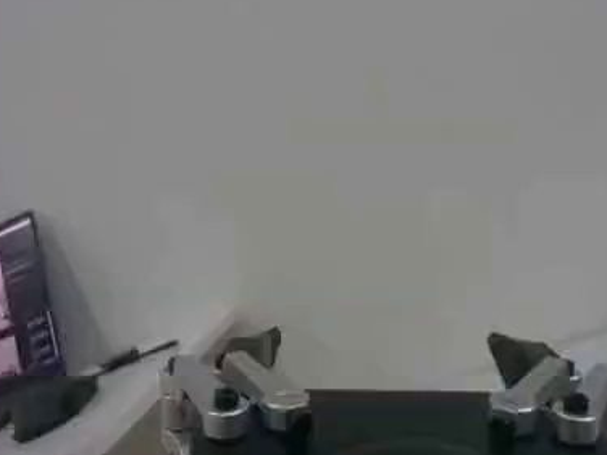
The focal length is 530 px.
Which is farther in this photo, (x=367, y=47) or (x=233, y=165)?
(x=233, y=165)

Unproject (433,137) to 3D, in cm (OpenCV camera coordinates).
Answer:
(16.8, -11.5, 66.8)

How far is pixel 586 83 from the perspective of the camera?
610 mm

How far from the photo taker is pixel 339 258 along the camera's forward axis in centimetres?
73.0

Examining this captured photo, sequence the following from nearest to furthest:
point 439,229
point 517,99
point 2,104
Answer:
point 517,99
point 439,229
point 2,104

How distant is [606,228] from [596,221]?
0.015m

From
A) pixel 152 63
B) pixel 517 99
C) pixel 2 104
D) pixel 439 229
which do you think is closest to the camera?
pixel 517 99

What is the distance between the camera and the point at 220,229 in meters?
0.764

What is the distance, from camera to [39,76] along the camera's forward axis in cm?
79.4

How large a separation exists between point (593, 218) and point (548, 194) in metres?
0.064

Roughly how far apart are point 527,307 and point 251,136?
434mm

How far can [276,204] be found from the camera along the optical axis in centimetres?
73.7

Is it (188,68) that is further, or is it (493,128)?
(188,68)

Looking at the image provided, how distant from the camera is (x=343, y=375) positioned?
2.503 ft

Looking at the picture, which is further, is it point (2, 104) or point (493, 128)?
point (2, 104)

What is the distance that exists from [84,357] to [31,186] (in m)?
0.268

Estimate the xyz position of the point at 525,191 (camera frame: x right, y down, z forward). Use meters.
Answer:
(0.284, -0.046, 0.652)

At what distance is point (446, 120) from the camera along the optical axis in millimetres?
660

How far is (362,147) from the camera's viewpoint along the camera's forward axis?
2.277 ft

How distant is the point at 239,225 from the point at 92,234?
227 millimetres

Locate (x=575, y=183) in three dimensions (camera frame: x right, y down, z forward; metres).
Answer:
(0.342, -0.055, 0.634)

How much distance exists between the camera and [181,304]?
801 millimetres

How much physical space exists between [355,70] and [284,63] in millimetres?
95
